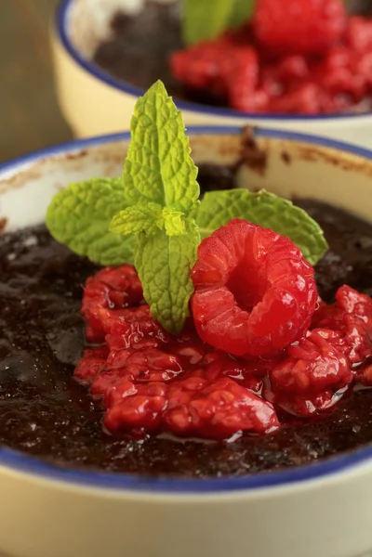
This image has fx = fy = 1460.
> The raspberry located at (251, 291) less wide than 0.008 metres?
Nope
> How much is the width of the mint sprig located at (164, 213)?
0.041 metres
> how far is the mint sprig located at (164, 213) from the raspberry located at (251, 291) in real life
It comes to 0.018 metres.
